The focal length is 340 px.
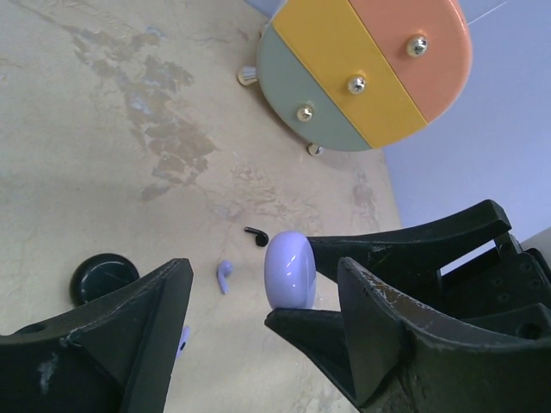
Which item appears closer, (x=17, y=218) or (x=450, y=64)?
(x=17, y=218)

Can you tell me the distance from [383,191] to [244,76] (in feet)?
1.306

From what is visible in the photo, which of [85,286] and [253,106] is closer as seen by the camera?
[85,286]

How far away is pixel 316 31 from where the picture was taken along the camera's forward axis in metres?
0.360

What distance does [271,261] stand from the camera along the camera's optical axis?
6.77 inches

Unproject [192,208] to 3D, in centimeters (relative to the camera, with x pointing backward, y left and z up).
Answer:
(-34.1, 8.9, 0.1)

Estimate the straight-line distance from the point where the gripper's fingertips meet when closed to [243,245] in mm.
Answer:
232

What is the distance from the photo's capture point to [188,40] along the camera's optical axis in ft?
1.320

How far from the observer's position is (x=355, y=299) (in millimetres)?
113

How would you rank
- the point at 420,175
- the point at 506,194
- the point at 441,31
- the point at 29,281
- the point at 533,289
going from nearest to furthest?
1. the point at 533,289
2. the point at 29,281
3. the point at 441,31
4. the point at 506,194
5. the point at 420,175

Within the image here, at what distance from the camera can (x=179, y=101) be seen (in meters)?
0.367

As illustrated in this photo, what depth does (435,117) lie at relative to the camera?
41.9 centimetres

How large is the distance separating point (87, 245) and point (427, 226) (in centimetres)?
24.6

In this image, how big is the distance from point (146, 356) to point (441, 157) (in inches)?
28.62

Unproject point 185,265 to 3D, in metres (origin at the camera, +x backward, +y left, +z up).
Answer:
(-0.141, 0.040, -0.024)

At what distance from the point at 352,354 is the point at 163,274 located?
73 mm

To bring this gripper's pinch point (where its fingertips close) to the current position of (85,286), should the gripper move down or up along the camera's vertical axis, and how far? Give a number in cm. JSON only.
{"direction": "down", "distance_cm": 3.0}

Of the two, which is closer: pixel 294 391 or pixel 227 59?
pixel 294 391

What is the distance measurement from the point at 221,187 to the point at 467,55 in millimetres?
300

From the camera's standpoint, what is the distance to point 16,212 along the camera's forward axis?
0.759 ft

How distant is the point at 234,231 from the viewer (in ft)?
1.227

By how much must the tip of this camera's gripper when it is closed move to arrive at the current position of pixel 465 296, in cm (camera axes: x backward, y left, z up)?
(-3.0, -10.8, -2.2)

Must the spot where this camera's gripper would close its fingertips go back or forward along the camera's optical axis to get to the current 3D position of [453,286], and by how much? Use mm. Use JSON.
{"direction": "forward", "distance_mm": 47}

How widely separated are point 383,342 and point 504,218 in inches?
5.34

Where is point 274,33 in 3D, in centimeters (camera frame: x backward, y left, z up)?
(-37.2, 0.6, 19.7)

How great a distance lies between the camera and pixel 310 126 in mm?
463

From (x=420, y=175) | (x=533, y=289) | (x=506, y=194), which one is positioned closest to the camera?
(x=533, y=289)
